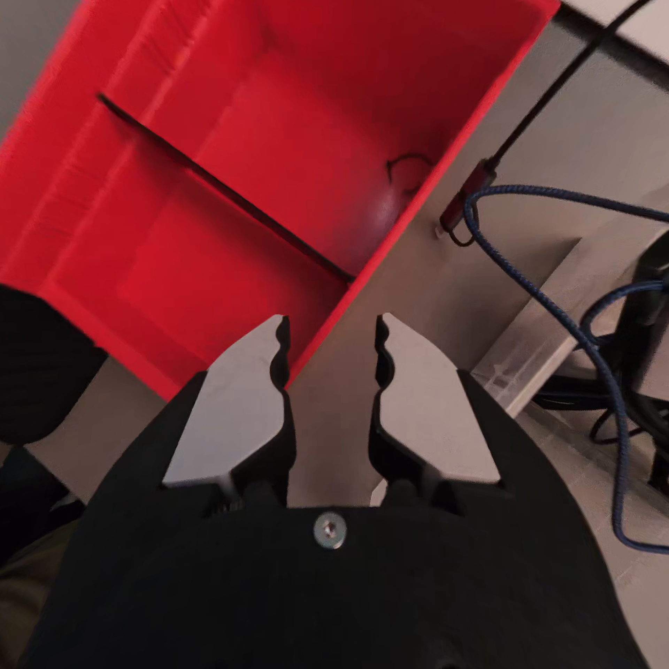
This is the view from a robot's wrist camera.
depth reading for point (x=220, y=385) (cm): 8.7
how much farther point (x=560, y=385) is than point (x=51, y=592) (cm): 15.1
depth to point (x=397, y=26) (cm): 16.6
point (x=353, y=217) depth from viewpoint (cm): 23.2
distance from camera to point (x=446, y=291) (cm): 22.8
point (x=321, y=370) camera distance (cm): 24.4
